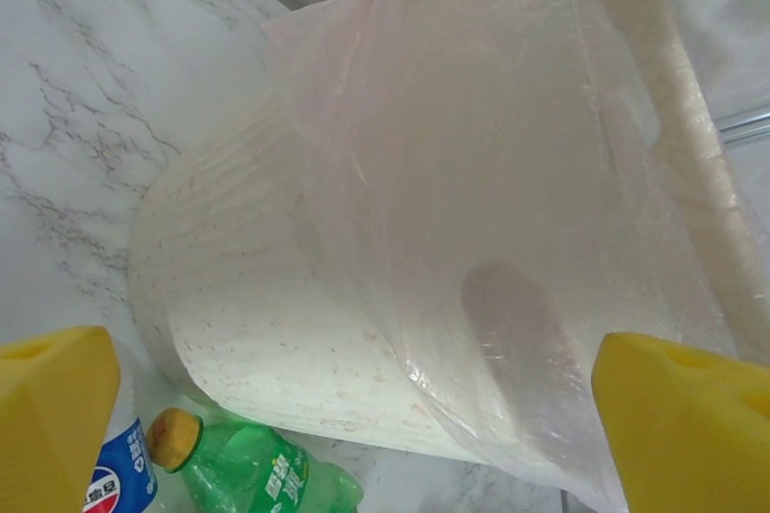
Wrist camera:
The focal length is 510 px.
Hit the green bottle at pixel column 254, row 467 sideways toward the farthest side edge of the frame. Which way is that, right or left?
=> right
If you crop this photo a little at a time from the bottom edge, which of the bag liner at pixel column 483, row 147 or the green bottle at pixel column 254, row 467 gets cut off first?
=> the green bottle
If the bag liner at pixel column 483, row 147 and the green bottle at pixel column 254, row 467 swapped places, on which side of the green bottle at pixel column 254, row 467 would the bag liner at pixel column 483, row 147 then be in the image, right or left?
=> left
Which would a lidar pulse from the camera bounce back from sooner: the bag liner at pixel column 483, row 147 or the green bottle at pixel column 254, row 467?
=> the bag liner
